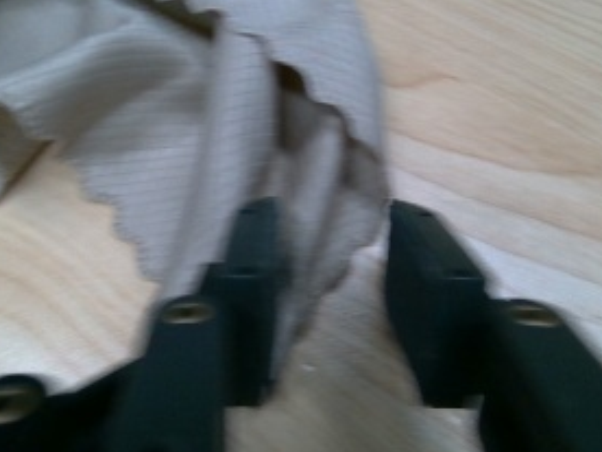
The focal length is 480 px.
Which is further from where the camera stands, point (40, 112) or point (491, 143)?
point (491, 143)

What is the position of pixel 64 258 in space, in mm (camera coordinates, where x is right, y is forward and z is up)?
(-59, 117, -8)

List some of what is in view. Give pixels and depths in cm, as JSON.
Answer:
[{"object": "cloth", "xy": [193, 127], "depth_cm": 11.5}]

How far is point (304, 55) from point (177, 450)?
0.276 feet

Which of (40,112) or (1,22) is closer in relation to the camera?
(40,112)

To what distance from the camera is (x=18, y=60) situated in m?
0.15

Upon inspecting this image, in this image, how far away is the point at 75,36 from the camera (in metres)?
0.14

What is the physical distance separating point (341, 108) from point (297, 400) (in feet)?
0.21

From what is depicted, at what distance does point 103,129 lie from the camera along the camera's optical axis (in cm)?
11.1

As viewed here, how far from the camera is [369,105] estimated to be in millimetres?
104

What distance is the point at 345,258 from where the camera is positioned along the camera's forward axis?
3.95 inches

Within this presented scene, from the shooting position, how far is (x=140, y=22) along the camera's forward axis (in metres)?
0.12

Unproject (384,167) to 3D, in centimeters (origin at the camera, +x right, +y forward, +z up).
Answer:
(1.9, 10.5, 1.3)

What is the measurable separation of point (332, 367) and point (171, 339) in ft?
0.17

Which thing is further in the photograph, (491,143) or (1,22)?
(1,22)

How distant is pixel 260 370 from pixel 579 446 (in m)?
0.04

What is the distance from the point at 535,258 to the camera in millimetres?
113

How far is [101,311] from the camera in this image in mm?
111
